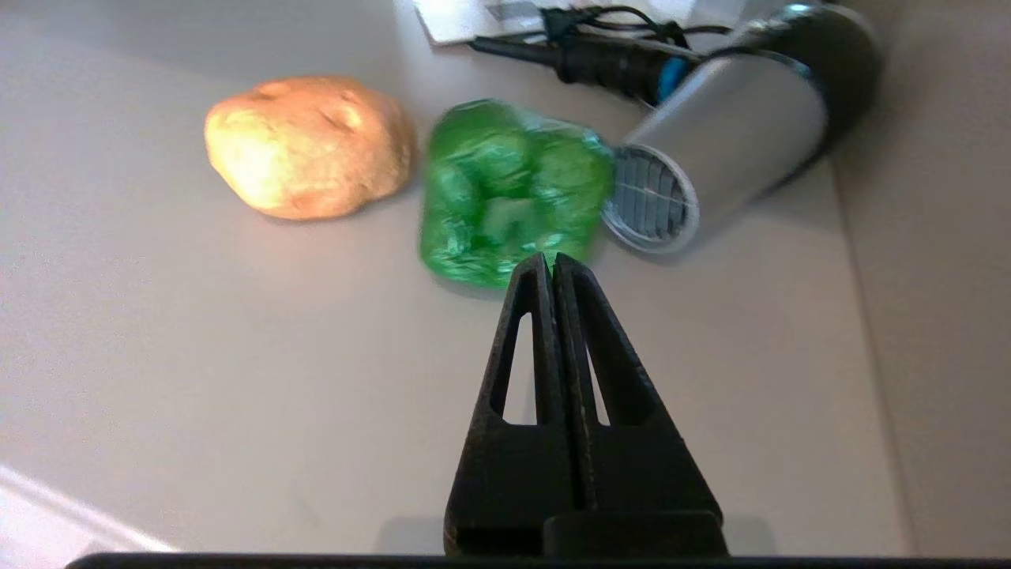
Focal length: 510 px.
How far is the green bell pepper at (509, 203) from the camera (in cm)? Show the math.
Real size ~ 6.6 cm
Edges: (484, 286), (536, 114)
Size in pixels = sqrt((536 - 484)**2 + (286 - 114)**2) = 180 px
Distance from the camera = focal length * real size / size in pixels = 510 * 6.6 / 180 = 18.7 cm
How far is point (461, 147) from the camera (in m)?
0.17
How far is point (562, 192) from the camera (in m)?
0.18
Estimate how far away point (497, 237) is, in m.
0.19
